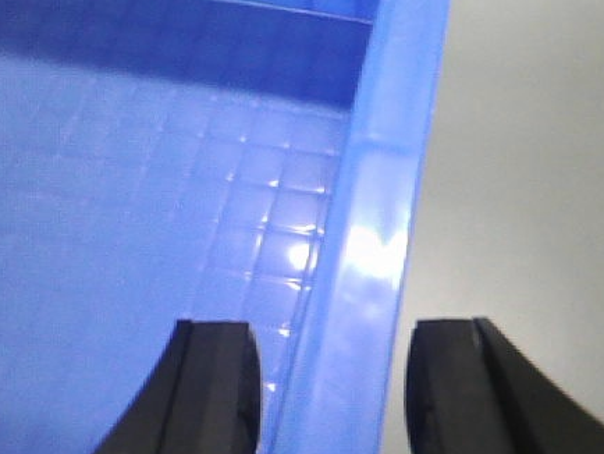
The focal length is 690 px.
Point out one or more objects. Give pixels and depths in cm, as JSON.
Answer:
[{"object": "bin", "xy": [93, 145], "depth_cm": 32.0}]

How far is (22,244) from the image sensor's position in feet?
1.007

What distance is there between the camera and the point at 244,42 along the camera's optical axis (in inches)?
13.95

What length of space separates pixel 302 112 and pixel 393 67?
0.469 ft

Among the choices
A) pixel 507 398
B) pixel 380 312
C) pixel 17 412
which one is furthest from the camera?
pixel 17 412

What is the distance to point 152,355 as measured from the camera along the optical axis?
0.274 metres

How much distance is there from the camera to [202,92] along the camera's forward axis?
1.088 feet

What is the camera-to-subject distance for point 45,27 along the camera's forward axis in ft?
1.200

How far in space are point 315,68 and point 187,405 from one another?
0.276m

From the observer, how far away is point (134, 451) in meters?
0.085

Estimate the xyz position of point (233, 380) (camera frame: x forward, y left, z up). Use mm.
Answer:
(100, 10, -22)

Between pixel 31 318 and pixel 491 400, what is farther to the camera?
pixel 31 318

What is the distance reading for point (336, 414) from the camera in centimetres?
15.4

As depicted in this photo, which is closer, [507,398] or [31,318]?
[507,398]

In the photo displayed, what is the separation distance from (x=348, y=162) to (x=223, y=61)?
0.586 feet

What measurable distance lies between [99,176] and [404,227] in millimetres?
186

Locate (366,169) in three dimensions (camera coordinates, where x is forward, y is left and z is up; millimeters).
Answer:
(183, -17, 16)

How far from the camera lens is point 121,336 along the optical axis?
0.274 meters
